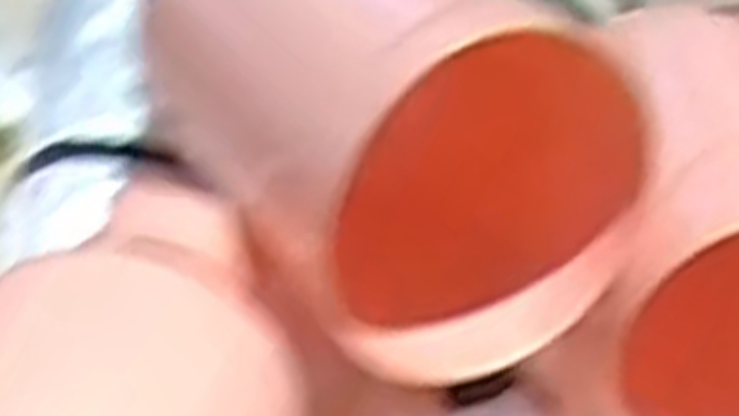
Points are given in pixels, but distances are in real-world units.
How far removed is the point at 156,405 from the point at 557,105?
0.169 metres

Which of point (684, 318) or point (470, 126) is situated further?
point (684, 318)

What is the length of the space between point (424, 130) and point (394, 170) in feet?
0.059

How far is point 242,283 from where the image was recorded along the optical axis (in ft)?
1.668

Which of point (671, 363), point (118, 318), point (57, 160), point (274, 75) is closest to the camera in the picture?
point (118, 318)

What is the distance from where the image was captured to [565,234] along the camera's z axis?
551 millimetres

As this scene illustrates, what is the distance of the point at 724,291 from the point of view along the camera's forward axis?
0.565 metres

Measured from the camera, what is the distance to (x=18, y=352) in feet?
1.572

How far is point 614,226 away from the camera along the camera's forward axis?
549 mm

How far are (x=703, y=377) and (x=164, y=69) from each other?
252 mm

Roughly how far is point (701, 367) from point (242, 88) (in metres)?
0.215

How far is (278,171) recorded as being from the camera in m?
0.539

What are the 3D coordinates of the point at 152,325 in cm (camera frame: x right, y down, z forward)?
(-7.1, 3.8, 49.3)

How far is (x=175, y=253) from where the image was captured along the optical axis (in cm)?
50.8

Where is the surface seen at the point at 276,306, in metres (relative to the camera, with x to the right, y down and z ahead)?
(-0.031, 0.033, 0.506)

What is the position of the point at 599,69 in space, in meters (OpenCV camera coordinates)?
(0.078, -0.047, 0.505)

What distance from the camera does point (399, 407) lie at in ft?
1.737

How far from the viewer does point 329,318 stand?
0.506m

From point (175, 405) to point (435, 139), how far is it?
5.03 inches

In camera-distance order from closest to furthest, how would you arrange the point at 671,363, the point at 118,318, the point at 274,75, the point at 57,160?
the point at 118,318 → the point at 274,75 → the point at 671,363 → the point at 57,160

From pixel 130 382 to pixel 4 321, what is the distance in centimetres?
4.4

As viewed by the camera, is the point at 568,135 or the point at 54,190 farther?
the point at 54,190
